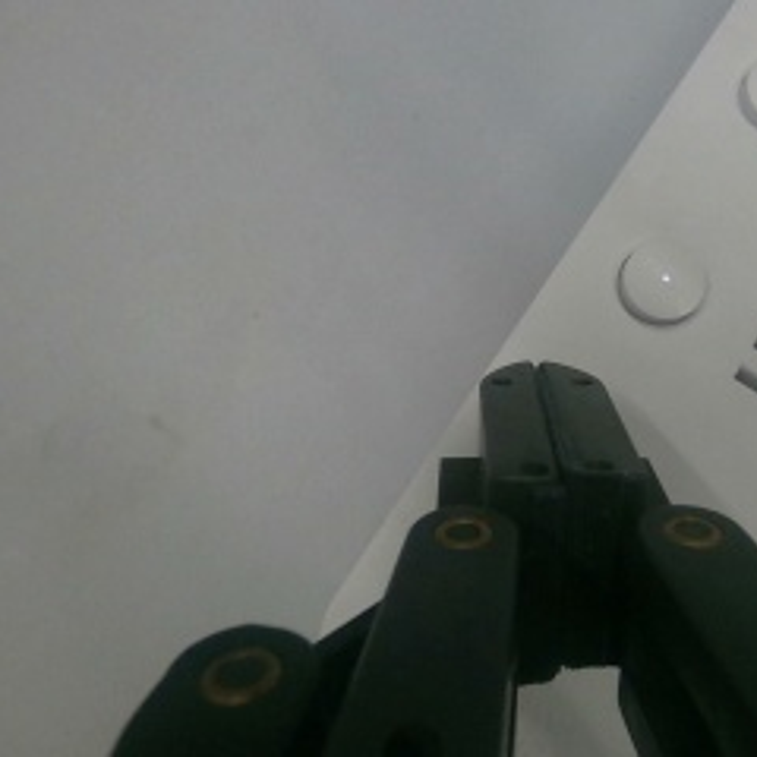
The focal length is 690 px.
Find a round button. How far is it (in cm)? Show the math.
Pixel: (663, 285)
Edges: (619, 282), (708, 282)
Size in pixels = 708 - 619 = 89 px
Physical size ~ 1.5 cm
Distance from the camera = focal length * physical size / size in pixels = 690 * 1.5 / 89 = 11.6 cm
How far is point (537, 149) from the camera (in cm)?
15.6
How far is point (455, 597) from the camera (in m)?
0.06
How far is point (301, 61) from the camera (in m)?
0.16
